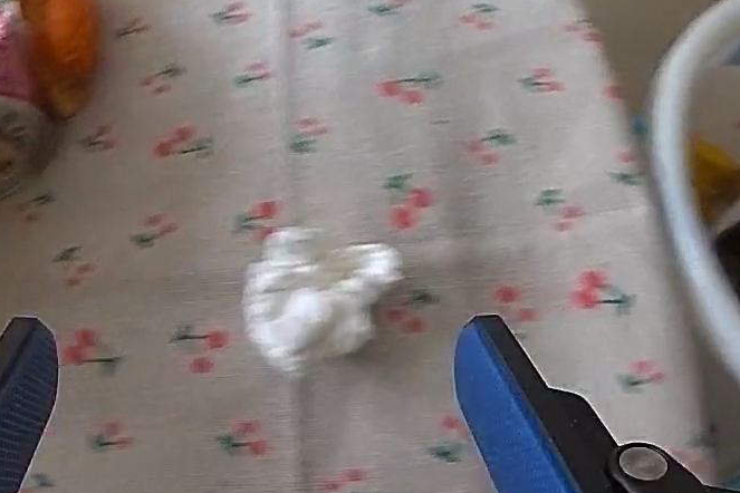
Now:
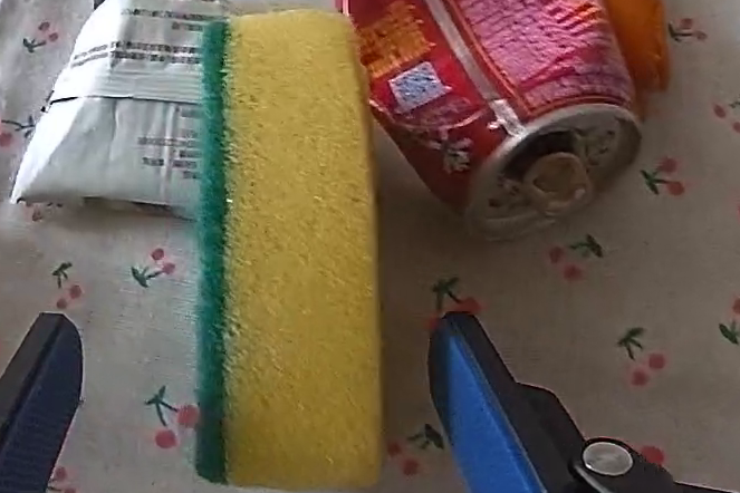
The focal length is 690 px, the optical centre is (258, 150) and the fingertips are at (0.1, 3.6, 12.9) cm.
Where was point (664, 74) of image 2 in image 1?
[97, 65]
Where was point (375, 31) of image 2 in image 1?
out of view
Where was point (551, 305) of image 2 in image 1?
[17, 242]
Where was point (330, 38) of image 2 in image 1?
out of view
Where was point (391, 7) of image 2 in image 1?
out of view
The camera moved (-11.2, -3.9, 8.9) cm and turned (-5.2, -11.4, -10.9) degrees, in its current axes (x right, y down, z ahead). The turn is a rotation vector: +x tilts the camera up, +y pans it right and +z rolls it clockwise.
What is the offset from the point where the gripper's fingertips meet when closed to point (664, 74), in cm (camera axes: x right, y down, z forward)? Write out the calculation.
In image 1: (97, 65)
Lens distortion: too large to triangulate
Estimated depth ~ 15.8 cm
Right of the camera ~ 10.7 cm
Down from the camera ~ -2.0 cm
Offset = (right, down, depth) - fingertips = (10.7, -2.0, 15.8) - (0.1, 3.6, 12.9) = (10.6, -5.6, 2.9) cm
Between the fingers? no
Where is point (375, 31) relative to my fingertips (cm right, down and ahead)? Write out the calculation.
In image 1: out of view, so can't triangulate
Estimated depth ~ 17.0 cm
Right of the camera = (x - centre x) * depth / focal length = (375 - 258) * 17.0 / 690 = 2.9 cm
Down from the camera = (y - centre y) * depth / focal length = (31 - 150) * 17.0 / 690 = -2.9 cm
Offset = (right, down, depth) - fingertips = (2.9, -2.9, 17.0) - (0.1, 3.6, 12.9) = (2.8, -6.5, 4.1) cm
Between the fingers? no
